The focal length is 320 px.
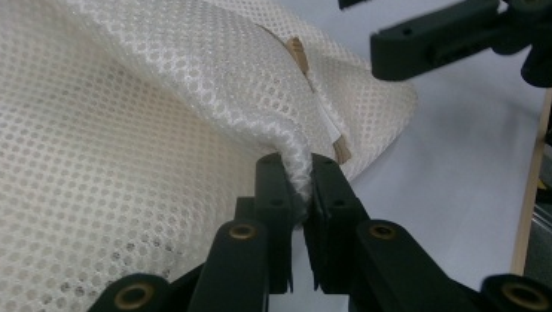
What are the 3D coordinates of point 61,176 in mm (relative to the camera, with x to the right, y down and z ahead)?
(-79, 7, 116)

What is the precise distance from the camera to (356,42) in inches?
9.82

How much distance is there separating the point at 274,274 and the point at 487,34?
11.7 centimetres

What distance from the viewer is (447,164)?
0.714 ft

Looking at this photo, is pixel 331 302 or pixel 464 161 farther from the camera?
pixel 464 161

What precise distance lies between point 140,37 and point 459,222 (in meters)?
0.197

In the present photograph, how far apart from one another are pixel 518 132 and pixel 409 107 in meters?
0.125

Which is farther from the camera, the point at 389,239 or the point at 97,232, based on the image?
the point at 97,232

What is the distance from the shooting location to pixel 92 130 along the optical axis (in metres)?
0.140

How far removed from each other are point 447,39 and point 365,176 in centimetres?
8.7

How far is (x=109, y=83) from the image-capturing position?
15.9cm

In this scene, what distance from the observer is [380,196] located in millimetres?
187

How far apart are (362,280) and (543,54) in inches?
7.30

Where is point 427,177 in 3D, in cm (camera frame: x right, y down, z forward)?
(9.5, 1.4, 20.7)

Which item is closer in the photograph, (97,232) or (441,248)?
(97,232)

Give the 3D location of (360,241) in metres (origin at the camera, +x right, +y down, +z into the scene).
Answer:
(0.018, 0.018, 0.067)

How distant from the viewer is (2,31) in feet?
0.455

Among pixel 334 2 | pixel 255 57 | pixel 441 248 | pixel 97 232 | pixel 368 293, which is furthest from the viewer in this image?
pixel 334 2

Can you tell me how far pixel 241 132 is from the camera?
0.324 feet

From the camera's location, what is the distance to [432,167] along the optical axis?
0.212 metres

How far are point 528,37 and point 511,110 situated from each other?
0.579ft

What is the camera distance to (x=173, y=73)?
96 millimetres

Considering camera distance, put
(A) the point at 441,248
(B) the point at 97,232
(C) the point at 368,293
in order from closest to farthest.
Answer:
(C) the point at 368,293, (B) the point at 97,232, (A) the point at 441,248
